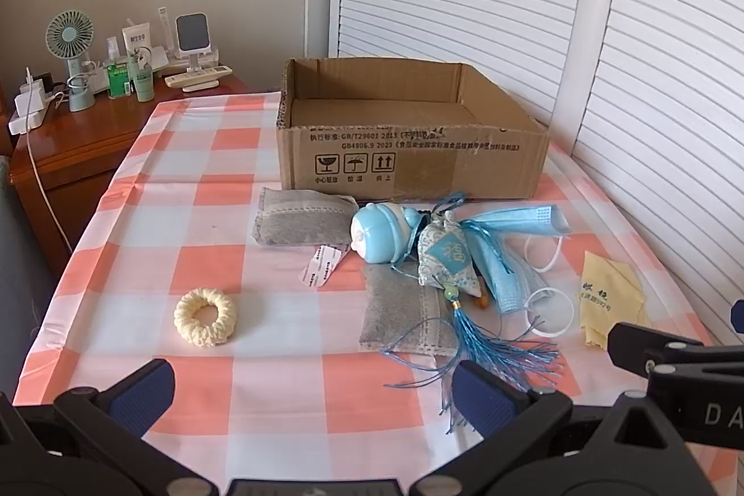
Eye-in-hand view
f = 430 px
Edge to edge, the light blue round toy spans 1.7 inches.
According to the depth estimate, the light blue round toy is 11.9 inches from the camera.
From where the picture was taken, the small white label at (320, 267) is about 12.8 inches away.
